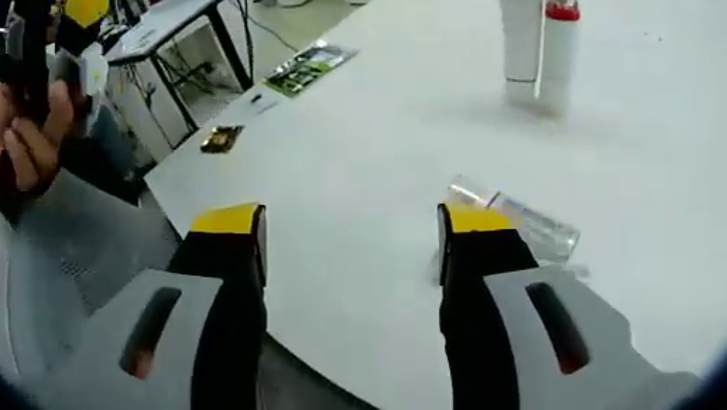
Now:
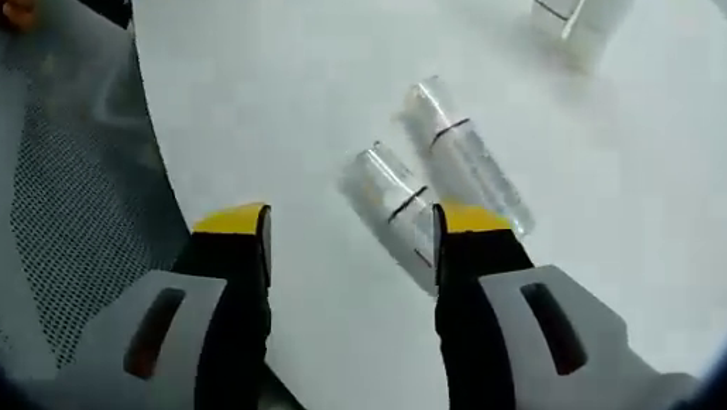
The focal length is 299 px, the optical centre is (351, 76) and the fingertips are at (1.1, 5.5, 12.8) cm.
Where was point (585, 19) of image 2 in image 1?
[547, 74]
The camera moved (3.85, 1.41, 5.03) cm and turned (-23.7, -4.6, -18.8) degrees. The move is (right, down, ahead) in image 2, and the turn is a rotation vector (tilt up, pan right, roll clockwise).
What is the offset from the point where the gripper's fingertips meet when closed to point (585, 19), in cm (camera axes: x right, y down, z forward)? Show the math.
Same point in image 1: (547, 74)
Lens distortion: too large to triangulate
Estimated depth ≈ 19.5 cm
Right of the camera ≈ 20.0 cm
Down from the camera ≈ -4.9 cm
Offset = (right, down, depth) − fingertips = (20.0, -4.9, 19.5) − (1.1, 5.5, 12.8) = (18.9, -10.4, 6.7) cm
Between the fingers? no
